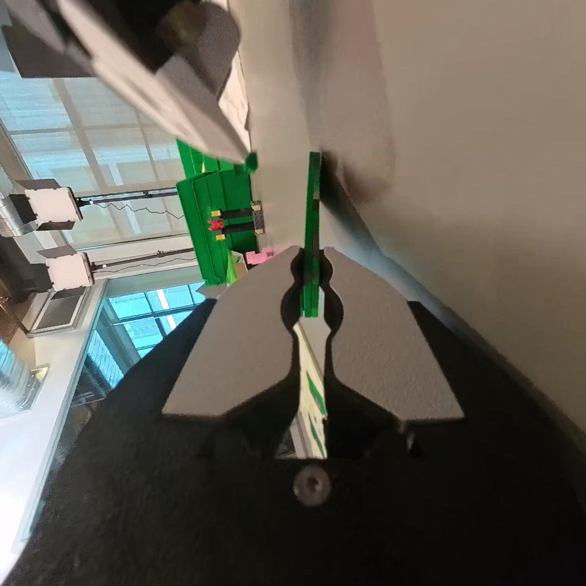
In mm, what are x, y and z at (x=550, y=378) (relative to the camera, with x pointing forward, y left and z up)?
(67, -58, -19)

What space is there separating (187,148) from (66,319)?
4075mm

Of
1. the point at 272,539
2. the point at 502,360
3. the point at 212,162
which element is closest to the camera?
the point at 272,539

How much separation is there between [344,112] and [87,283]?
220.7 centimetres

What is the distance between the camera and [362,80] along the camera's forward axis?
0.385 feet

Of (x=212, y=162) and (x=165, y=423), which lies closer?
(x=165, y=423)

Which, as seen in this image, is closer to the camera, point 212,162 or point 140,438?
point 140,438

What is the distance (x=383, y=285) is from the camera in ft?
0.33

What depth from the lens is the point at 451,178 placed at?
8.3cm

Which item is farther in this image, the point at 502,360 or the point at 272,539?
the point at 502,360

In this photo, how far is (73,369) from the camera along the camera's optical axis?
3.32 meters

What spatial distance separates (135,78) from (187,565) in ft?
0.57

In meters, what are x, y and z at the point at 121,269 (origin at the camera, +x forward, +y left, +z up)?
(4.432, 2.376, 0.361)

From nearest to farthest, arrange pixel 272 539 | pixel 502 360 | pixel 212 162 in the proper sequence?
pixel 272 539, pixel 502 360, pixel 212 162

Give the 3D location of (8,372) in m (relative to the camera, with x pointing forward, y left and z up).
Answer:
(2.900, 2.478, -0.675)

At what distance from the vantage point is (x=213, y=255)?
667 millimetres

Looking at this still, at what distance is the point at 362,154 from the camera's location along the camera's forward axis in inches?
5.13

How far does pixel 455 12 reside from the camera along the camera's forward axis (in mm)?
69

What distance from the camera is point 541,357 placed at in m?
0.07

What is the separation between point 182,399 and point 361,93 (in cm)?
12.9

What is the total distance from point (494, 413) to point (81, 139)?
4.67 metres

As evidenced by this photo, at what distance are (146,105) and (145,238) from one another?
4.95 m

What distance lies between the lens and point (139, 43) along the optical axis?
0.12m
